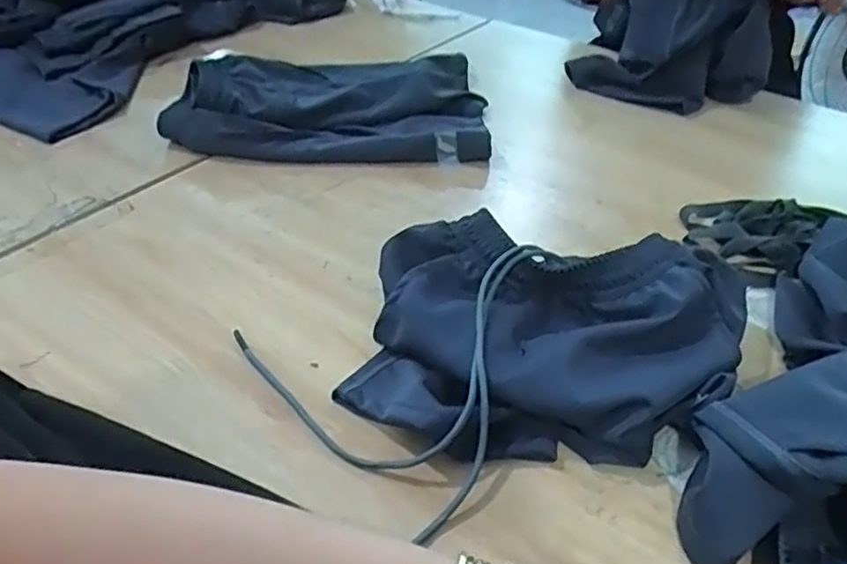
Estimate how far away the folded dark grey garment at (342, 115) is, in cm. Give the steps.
Edges: (161, 111), (486, 107)
Real span ≈ 40.7 cm
Span in the image = √((486 - 161)² + (111 - 107)²) = 325 px
Focal length ≈ 650 px
Depth = focal length × real span / span in the image = 650 × 40.7 / 325 = 81.4 cm
